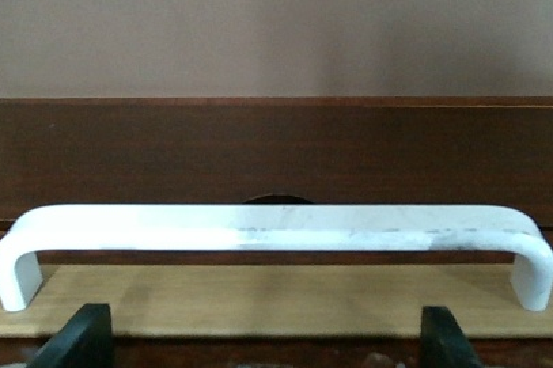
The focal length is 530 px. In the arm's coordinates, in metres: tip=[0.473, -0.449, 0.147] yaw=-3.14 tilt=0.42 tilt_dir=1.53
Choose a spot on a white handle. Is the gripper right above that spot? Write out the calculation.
White handle: pixel (57, 226)
Spot straight below the gripper: (266, 335)
Offset right in the picture ≈ -0.057 m
Offset up in the picture ≈ 0.042 m
Picture right, in the arm's axes = (cos(yaw), sin(yaw)) = (cos(-3.14), sin(-3.14)) = (-1.000, -0.002)
Picture up, in the arm's axes = (-sin(yaw), cos(yaw)) = (0.002, -1.000)
Move = offset right * picture right + offset up * picture up = -0.057 * (-1.000, -0.002) + 0.042 * (0.002, -1.000) = (0.057, -0.042) m
Target = tip + move = (0.473, -0.449) + (0.057, -0.042) = (0.530, -0.491) m
Distance to move = sqrt(0.057^2 + (-0.042)^2) = 0.071 m
Lined up (within 0.02 m)? 0.071 >= 0.02, so no
